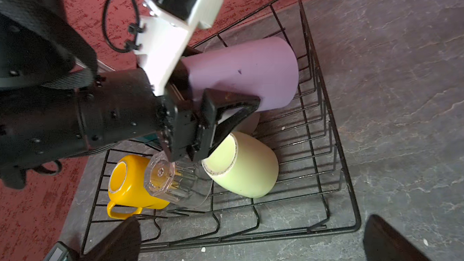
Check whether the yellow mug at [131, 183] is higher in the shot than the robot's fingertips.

Yes.

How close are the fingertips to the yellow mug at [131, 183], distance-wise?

Roughly 35.7 centimeters.

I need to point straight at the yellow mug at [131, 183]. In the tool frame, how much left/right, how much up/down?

Left by 19.9 centimeters, down by 19.9 centimeters.

